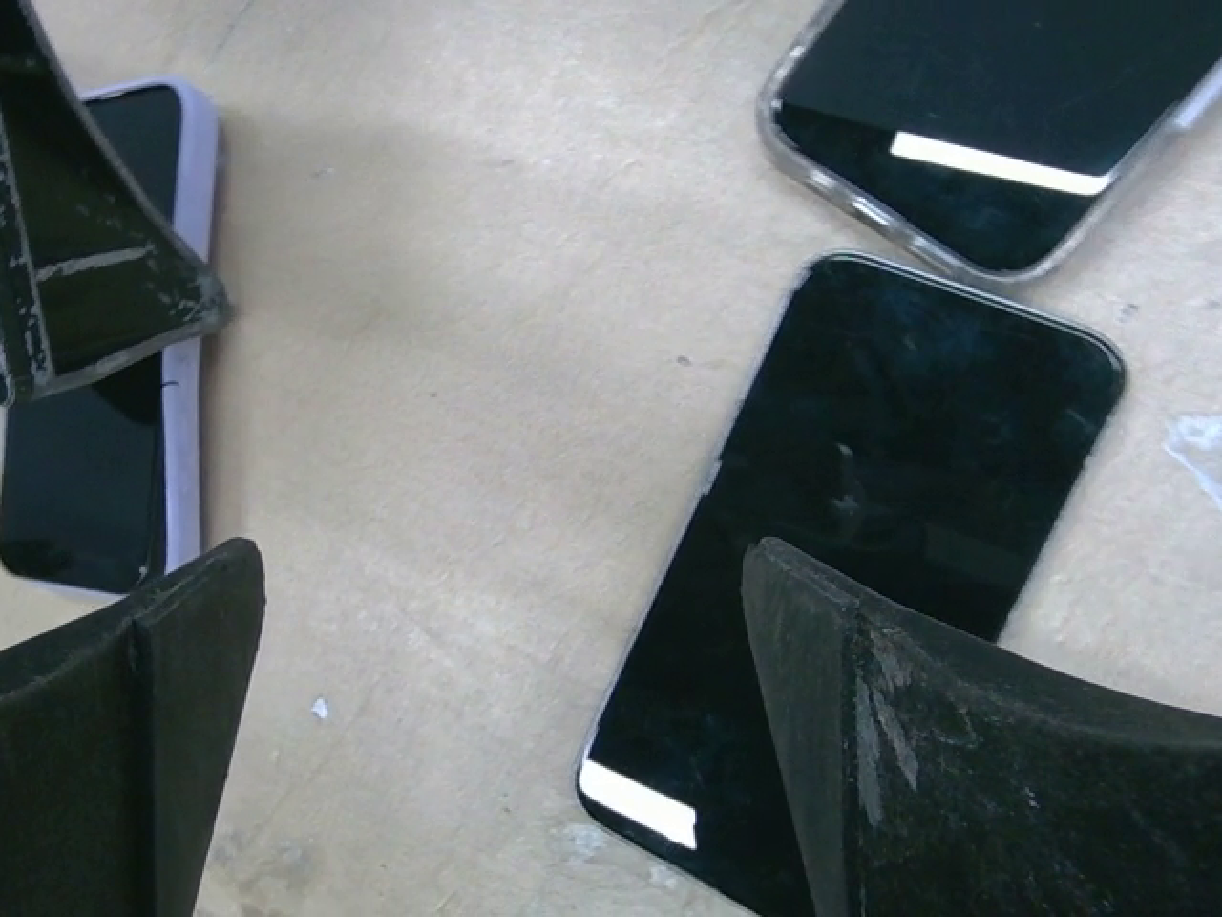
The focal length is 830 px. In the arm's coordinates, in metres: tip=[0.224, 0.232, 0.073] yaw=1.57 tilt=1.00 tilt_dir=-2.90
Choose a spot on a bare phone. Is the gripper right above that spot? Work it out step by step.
Bare phone: pixel (932, 400)
Going straight down, the gripper lands at: (595, 546)
Error right in the picture: about 0.077 m
Error up in the picture: about 0.032 m
Picture right, in the arm's axes = (cos(yaw), sin(yaw)) = (cos(1.57), sin(1.57)) = (0.001, 1.000)
Picture up, in the arm's axes = (-sin(yaw), cos(yaw)) = (-1.000, 0.001)
Move = error right * picture right + error up * picture up = 0.077 * (0.001, 1.000) + 0.032 * (-1.000, 0.001) = (-0.032, 0.077) m
Target = tip + move = (0.224, 0.232) + (-0.032, 0.077) = (0.192, 0.309) m
Length of the move = sqrt((-0.032)^2 + 0.077^2) = 0.083 m
Lined up (within 0.02 m)? 0.083 >= 0.02, so no
